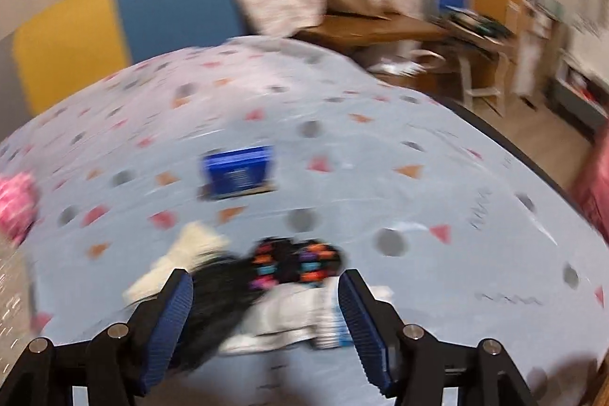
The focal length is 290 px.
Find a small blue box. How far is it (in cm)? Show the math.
Position in the image: (238, 174)
Endpoints: (204, 176), (270, 168)
Size in pixels = √((270 − 204)² + (176 − 168)²) = 66 px
Actual size ≈ 7.1 cm
Depth = focal length × actual size ÷ size in pixels = 290 × 7.1 ÷ 66 = 31.2 cm
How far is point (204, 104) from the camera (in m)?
0.458
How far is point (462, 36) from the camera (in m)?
1.023
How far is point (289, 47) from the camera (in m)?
0.652
